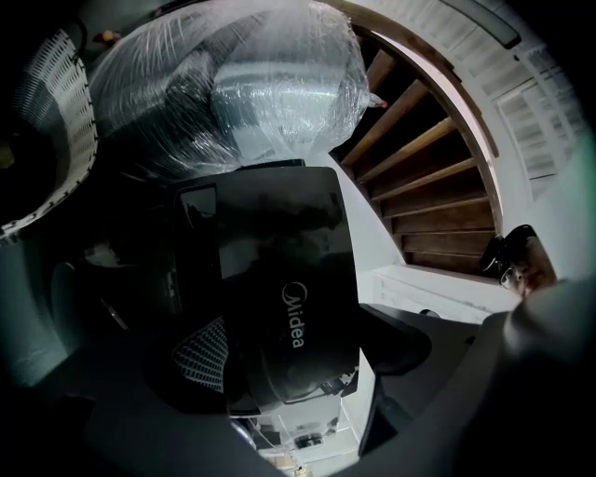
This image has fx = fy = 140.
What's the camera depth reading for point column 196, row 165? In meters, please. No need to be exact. 0.4 m
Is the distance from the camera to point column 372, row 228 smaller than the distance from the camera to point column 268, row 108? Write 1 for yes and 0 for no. 0
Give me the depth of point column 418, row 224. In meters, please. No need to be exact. 1.2 m
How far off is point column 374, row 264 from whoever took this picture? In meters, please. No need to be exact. 1.7 m
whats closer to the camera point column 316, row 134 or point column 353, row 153 Point column 316, row 134
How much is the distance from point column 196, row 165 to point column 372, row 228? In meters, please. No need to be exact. 1.8 m
